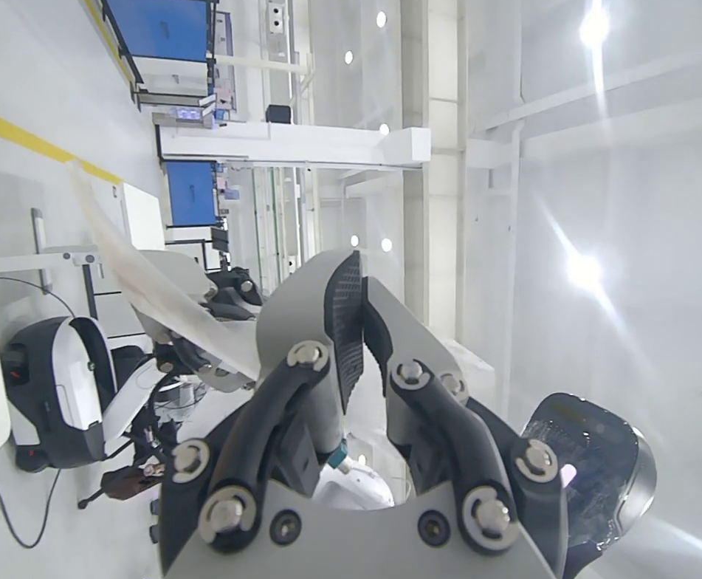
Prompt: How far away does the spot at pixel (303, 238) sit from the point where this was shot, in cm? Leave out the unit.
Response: 788.6

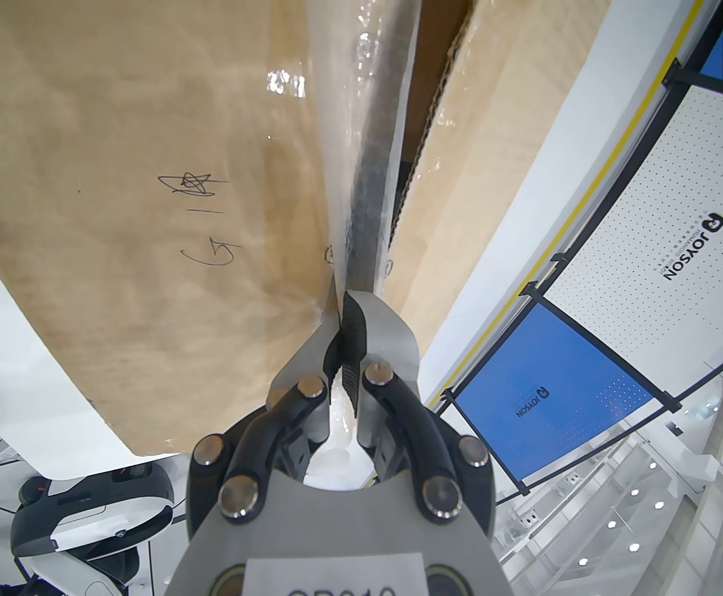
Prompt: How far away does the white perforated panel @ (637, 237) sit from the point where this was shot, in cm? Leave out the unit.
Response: 150.4

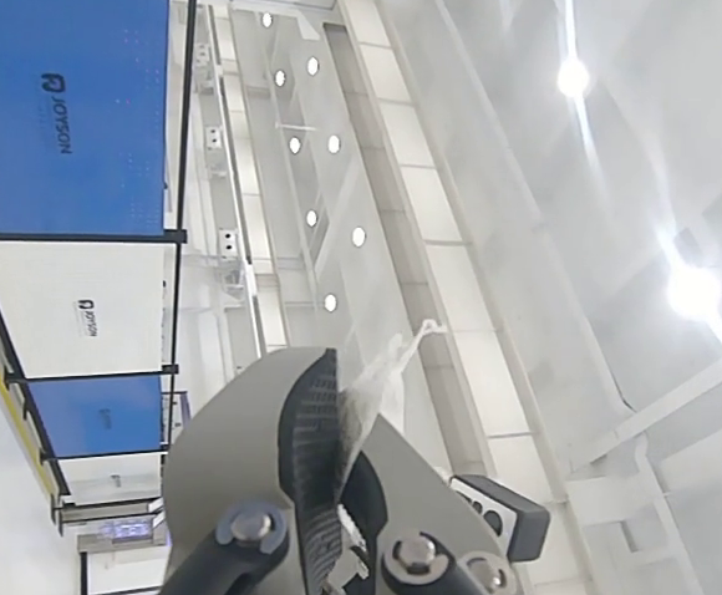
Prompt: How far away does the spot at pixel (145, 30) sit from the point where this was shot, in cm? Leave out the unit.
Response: 229.5

